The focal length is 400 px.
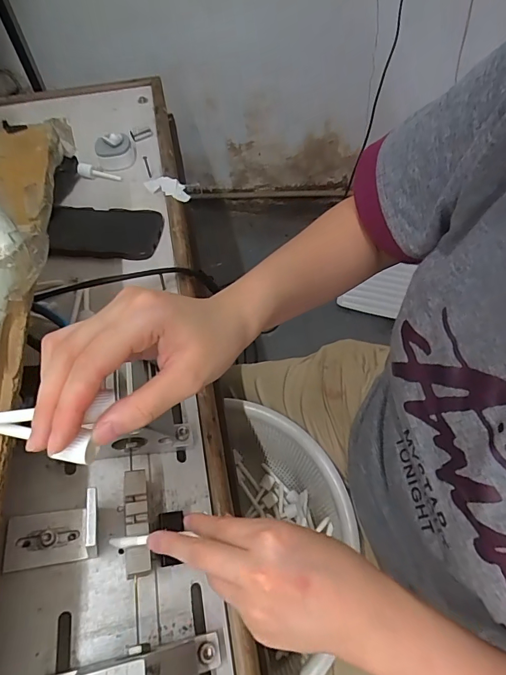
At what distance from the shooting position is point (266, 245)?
1.59 m

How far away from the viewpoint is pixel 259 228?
1618mm

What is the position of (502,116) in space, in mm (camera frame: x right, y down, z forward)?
(129, -114, 209)

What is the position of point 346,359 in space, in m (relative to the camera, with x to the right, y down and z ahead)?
(0.134, 0.031, 0.577)

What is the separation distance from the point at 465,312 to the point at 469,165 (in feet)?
0.28

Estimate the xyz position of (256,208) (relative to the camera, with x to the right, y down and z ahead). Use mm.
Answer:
(14, -521, 1620)

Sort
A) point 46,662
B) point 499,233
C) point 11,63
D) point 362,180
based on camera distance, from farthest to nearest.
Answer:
point 11,63 > point 362,180 > point 46,662 > point 499,233

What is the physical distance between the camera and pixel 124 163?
0.63 meters

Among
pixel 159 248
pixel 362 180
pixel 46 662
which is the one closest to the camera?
pixel 46 662

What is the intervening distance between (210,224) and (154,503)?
1383mm

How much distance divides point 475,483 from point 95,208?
0.55 metres

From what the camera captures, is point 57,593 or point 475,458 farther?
point 57,593

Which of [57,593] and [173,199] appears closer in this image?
[57,593]

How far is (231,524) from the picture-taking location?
0.847ft

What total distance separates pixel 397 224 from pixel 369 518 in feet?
0.98

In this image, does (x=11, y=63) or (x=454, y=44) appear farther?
(x=11, y=63)

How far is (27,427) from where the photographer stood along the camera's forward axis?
21.7cm

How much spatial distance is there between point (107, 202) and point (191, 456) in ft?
1.27

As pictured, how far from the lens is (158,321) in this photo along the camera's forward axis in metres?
0.21

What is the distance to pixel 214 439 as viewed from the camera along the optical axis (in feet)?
1.25

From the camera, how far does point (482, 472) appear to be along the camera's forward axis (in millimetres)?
223

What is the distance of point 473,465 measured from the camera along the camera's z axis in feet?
0.75

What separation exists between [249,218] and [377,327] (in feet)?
2.32
